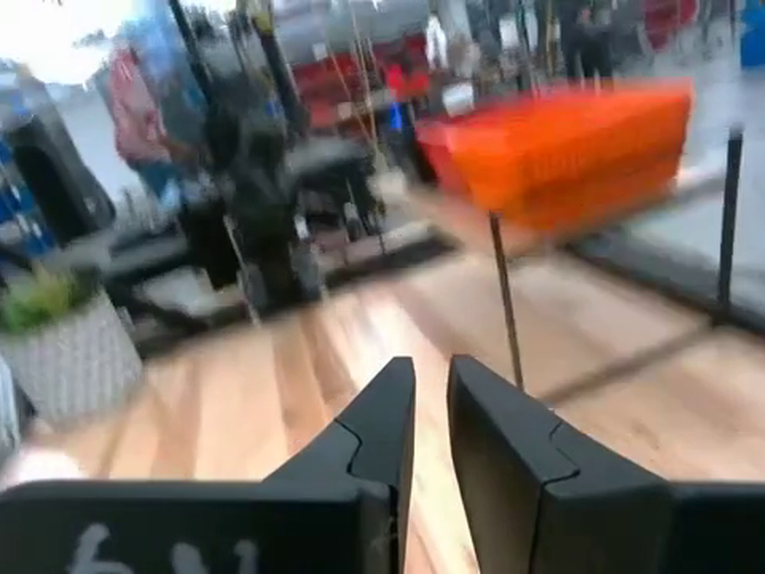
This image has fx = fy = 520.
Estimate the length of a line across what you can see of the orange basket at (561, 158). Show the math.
True span ≈ 21.2 cm
Opposite edges: (440, 179), (683, 144)
Span in the image = sqrt((683 - 440)^2 + (179 - 144)^2) = 246 px
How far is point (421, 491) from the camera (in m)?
0.386
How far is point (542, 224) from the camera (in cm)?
36.9
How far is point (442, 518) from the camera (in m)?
0.357
